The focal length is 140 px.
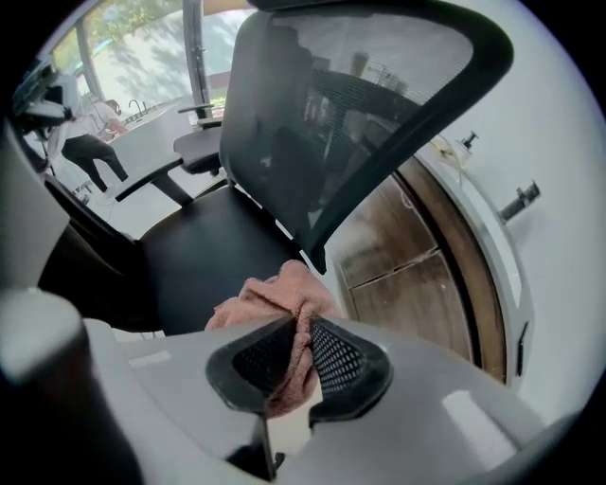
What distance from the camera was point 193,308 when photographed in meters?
0.290

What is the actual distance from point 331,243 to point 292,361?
0.625 metres

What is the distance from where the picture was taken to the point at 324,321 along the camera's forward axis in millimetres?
97

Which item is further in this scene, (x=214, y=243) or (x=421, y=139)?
(x=214, y=243)

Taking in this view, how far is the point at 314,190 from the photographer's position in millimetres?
207

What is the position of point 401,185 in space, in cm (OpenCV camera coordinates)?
(22.2, -13.4, 27.5)

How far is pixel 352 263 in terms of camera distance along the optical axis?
0.552 m

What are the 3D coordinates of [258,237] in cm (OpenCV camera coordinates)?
(-13.4, -1.9, 40.3)

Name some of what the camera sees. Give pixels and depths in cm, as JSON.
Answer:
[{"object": "seat", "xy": [204, 255], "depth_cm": 35.1}, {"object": "backrest", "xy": [323, 114], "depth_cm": 14.5}, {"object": "cloth", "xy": [276, 296], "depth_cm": 11.9}]

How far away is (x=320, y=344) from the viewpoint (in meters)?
0.094

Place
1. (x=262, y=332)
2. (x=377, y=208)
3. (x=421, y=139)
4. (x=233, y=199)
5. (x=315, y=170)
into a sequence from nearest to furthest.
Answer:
(x=262, y=332), (x=421, y=139), (x=315, y=170), (x=377, y=208), (x=233, y=199)

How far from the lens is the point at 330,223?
0.740 feet

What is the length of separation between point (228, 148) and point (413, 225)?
0.496 metres

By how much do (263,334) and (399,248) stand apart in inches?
14.43

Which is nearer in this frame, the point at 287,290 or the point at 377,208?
the point at 287,290

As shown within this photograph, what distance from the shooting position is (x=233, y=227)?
399mm

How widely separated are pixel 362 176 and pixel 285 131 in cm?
14.5

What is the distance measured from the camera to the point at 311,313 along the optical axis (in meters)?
0.112
